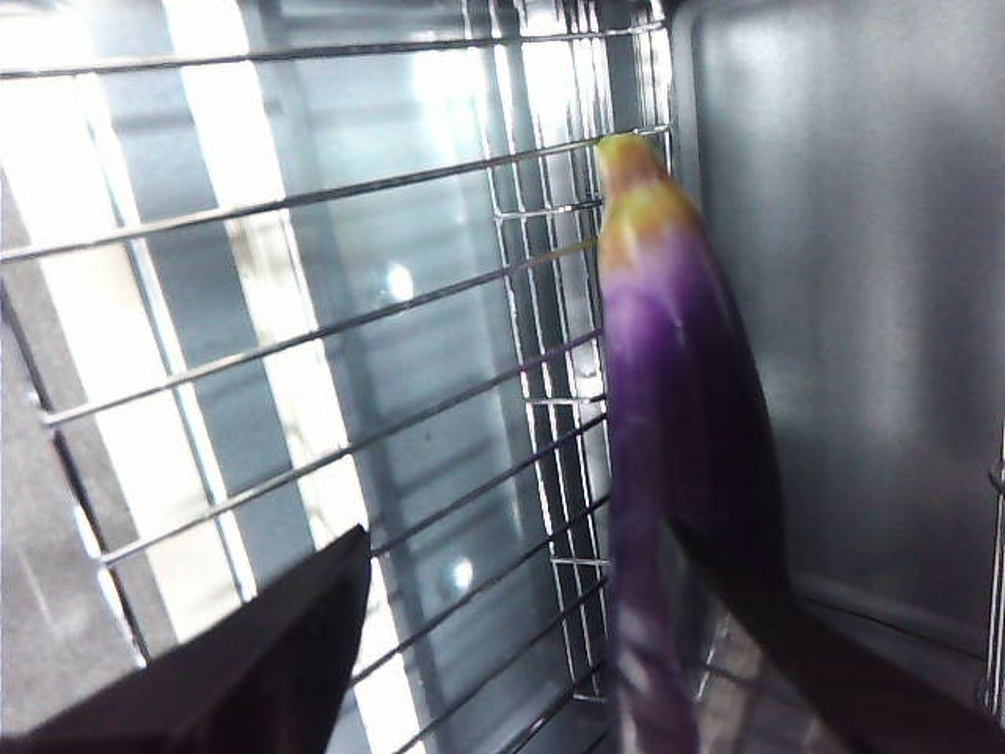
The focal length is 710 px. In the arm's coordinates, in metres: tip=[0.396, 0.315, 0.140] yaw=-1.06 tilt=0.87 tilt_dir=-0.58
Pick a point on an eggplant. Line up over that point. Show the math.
Eggplant: at (685, 472)
Going straight down, the gripper lands at: (235, 476)
Error right in the picture ≈ 0.017 m
Error up in the picture ≈ 0.014 m
Picture right, in the arm's axes = (cos(yaw), sin(yaw)) = (cos(-1.06), sin(-1.06)) = (0.489, -0.872)
Picture up, in the arm's axes = (-sin(yaw), cos(yaw)) = (0.872, 0.489)
Move = error right × picture right + error up × picture up = 0.017 × (0.489, -0.872) + 0.014 × (0.872, 0.489) = (0.021, -0.008) m
Goal = tip + move = (0.396, 0.315) + (0.021, -0.008) = (0.417, 0.307) m
Distance to move = √(0.021² + (-0.008)²) = 0.022 m
Lined up before moving (within 0.02 m)? 0.022 ≥ 0.02, so no
